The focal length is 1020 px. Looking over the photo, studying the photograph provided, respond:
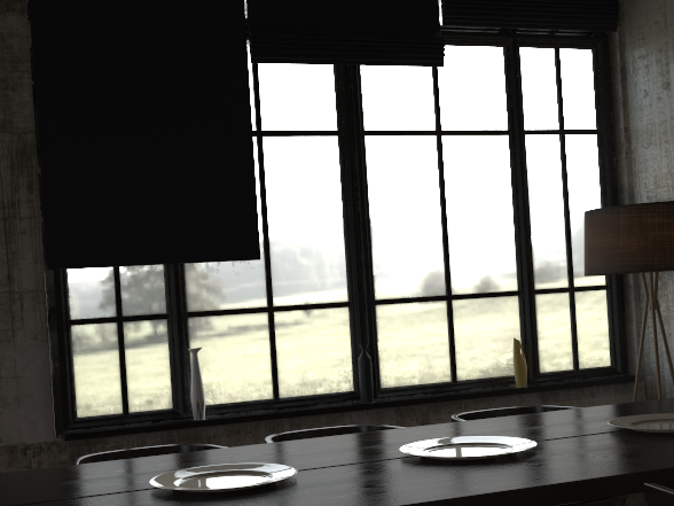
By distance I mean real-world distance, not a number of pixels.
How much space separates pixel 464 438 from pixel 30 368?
2.45 m

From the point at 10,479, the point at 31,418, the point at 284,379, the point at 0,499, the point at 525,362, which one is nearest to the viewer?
the point at 0,499

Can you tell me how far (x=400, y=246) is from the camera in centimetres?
633

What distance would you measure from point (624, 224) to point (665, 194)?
0.90 meters

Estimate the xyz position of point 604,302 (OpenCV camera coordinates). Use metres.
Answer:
(1.78, 0.33, 6.88)

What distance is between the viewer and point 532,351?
6.60 meters

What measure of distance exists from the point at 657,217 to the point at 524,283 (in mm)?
1090

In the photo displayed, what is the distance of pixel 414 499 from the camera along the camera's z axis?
3084mm

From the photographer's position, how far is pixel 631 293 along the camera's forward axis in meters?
6.87

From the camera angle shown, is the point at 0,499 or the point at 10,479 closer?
the point at 0,499

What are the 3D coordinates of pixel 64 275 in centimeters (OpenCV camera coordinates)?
(-150, 12, 552)

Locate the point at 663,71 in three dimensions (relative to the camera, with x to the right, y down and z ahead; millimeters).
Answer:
(2048, -1134, 6597)

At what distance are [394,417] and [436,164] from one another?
160 cm

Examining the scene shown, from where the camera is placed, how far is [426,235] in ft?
21.0

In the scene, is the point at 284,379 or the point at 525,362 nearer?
the point at 284,379

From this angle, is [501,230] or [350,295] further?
[501,230]

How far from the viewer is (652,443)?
12.9ft

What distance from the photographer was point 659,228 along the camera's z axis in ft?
19.0

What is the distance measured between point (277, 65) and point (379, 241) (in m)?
1.22

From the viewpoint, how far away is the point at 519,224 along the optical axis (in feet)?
21.8

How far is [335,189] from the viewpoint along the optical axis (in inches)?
243

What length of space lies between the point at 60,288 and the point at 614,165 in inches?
148

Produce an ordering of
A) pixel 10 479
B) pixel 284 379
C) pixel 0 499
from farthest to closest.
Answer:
pixel 284 379 → pixel 10 479 → pixel 0 499
